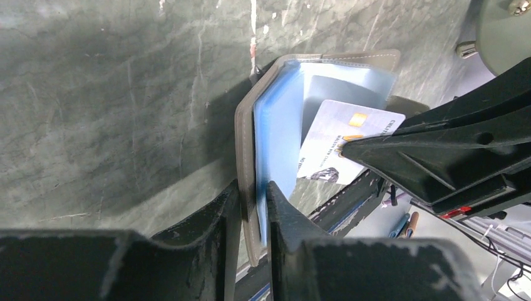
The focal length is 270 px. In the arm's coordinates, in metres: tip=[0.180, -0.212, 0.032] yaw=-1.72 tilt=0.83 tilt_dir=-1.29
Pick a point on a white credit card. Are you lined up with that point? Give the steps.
White credit card: at (347, 122)
Where the gripper would land if lowered straight down: (253, 183)
Gap right in the image ≈ 0.072 m
Gap up in the image ≈ 0.017 m
Image right, in the arm's axes = (cos(yaw), sin(yaw)) = (cos(-1.72), sin(-1.72)) = (-0.149, -0.989)
Image up, in the arm's axes = (-sin(yaw), cos(yaw)) = (0.989, -0.149)
Move = gap right · image right + gap up · image up = 0.072 · (-0.149, -0.989) + 0.017 · (0.989, -0.149) = (0.006, -0.074) m
Goal = tip + move = (0.180, -0.212) + (0.006, -0.074) = (0.186, -0.286) m
Length of the move = √(0.006² + (-0.074)²) = 0.074 m
Lined up (within 0.02 m)? 0.074 ≥ 0.02, so no
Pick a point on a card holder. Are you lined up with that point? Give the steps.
Card holder: at (288, 70)
Where the gripper would land if lowered straight down: (253, 183)
Gap right in the image ≈ 0.039 m
Gap up in the image ≈ 0.052 m
Image right, in the arm's axes = (cos(yaw), sin(yaw)) = (cos(-1.72), sin(-1.72)) = (-0.149, -0.989)
Image up, in the arm's axes = (-sin(yaw), cos(yaw)) = (0.989, -0.149)
Move = gap right · image right + gap up · image up = 0.039 · (-0.149, -0.989) + 0.052 · (0.989, -0.149) = (0.046, -0.046) m
Goal = tip + move = (0.180, -0.212) + (0.046, -0.046) = (0.226, -0.258) m
Length of the move = √(0.046² + (-0.046)²) = 0.065 m
Lined up (within 0.02 m)? 0.065 ≥ 0.02, so no
